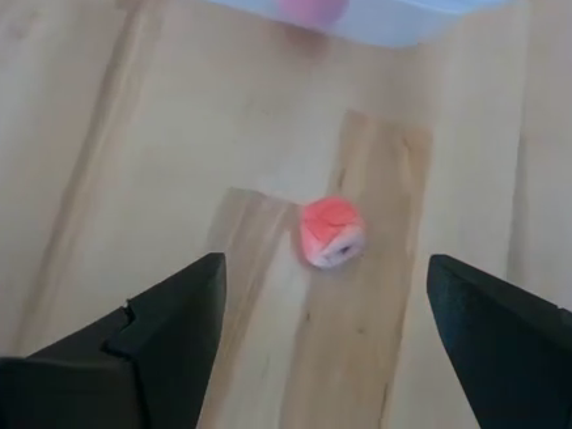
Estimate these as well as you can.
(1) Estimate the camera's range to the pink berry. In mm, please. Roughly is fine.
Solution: Roughly 158 mm
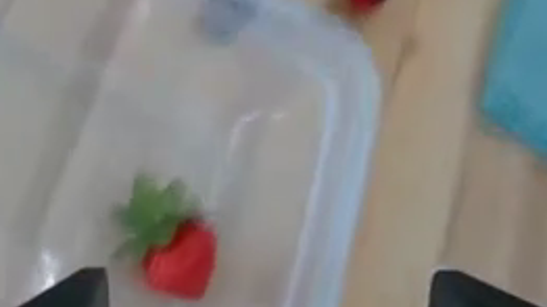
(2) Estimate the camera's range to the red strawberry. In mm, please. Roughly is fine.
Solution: Roughly 238 mm
